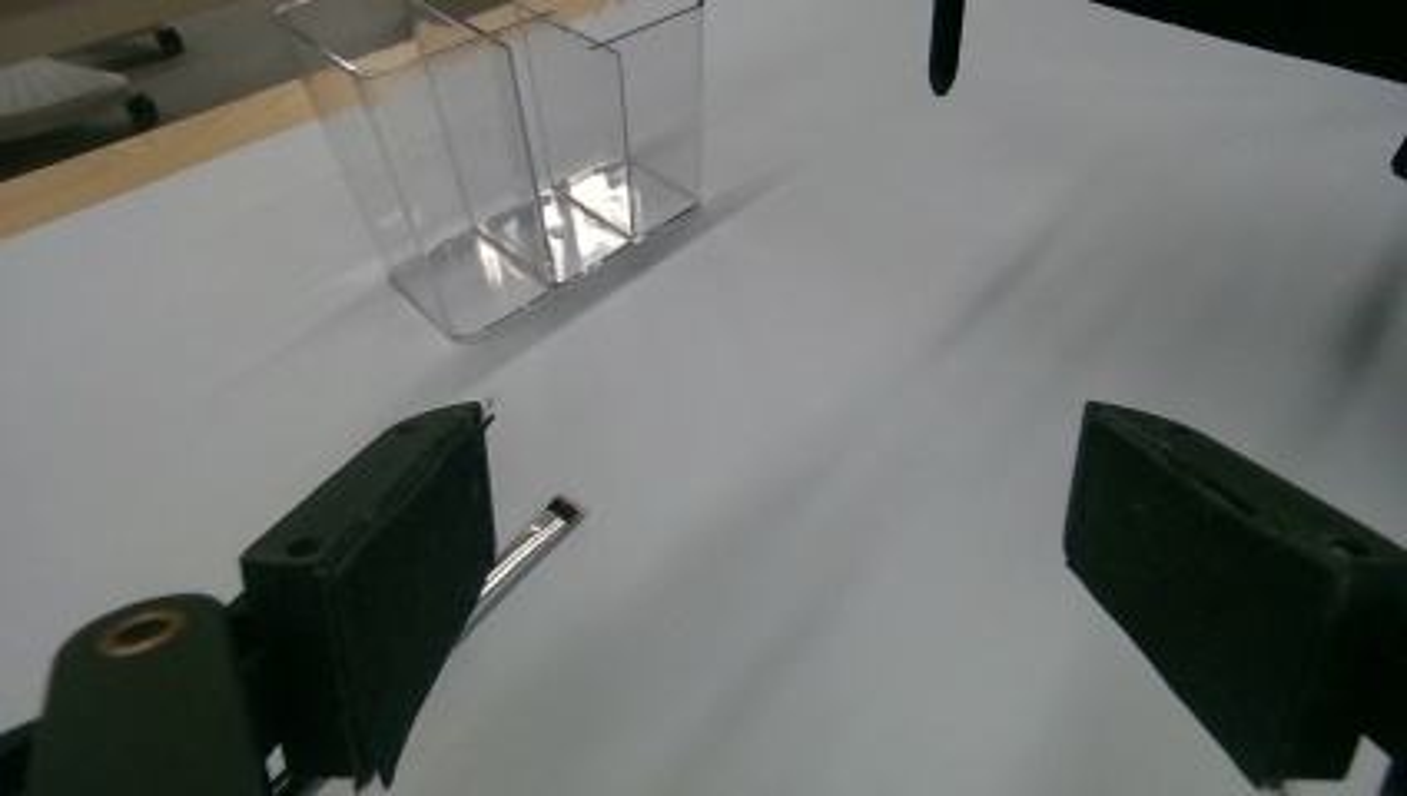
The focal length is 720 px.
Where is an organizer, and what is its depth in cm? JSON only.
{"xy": [509, 111], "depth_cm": 22.2}
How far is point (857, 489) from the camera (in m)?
0.225
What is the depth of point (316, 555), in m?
0.061
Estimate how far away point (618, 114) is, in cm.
25.4
